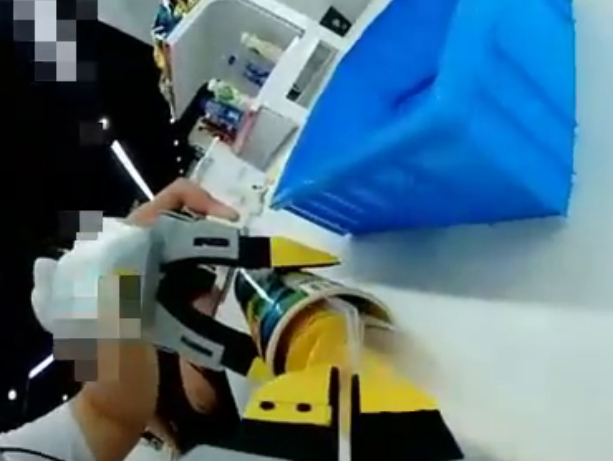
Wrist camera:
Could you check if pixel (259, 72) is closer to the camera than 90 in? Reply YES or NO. YES
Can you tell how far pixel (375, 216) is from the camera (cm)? 22.2 cm
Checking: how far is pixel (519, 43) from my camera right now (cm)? 10.4 cm
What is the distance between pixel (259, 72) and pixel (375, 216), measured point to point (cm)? 132.6 cm
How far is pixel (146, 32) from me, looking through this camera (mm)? 1474 mm
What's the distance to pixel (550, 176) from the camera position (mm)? 109 mm
